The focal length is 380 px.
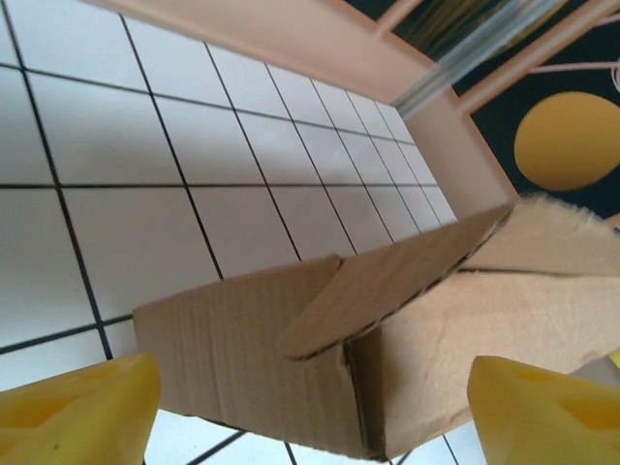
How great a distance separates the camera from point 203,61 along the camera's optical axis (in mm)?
437

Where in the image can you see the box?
(252, 358)

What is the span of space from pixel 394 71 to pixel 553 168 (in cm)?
35.6

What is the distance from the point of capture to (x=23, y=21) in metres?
0.299

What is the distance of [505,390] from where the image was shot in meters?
0.074

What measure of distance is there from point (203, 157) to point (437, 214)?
485 millimetres

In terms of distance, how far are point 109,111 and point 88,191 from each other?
0.084m

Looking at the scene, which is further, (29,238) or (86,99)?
(86,99)

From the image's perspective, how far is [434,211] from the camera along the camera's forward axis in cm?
70.7

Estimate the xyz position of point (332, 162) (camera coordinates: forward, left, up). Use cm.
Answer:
(53.2, -3.4, 10.0)

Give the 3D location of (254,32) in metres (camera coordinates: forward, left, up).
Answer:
(0.514, 0.073, 0.273)

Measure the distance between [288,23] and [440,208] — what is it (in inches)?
16.76

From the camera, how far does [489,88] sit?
777mm

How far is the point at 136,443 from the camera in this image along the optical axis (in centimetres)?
8.1

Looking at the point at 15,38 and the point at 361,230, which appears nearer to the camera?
the point at 15,38

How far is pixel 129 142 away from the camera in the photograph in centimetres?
31.5

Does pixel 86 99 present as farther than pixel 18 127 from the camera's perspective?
Yes

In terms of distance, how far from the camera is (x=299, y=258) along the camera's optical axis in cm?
39.3
